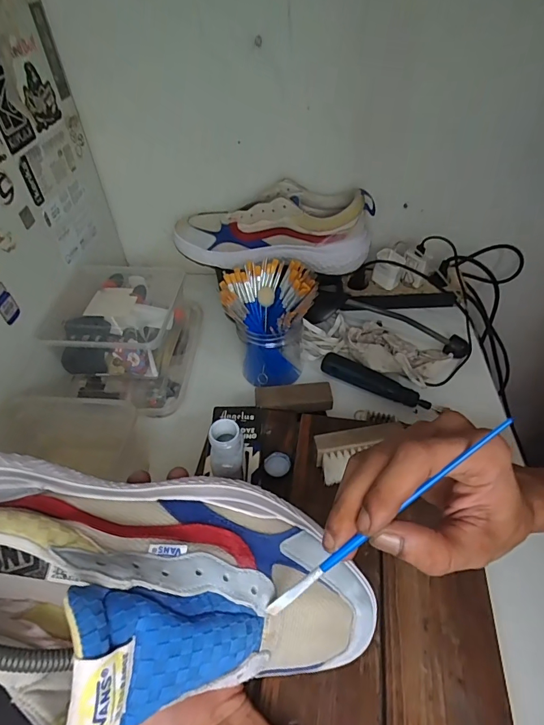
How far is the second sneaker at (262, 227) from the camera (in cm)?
62.4
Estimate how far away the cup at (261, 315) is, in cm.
54.7
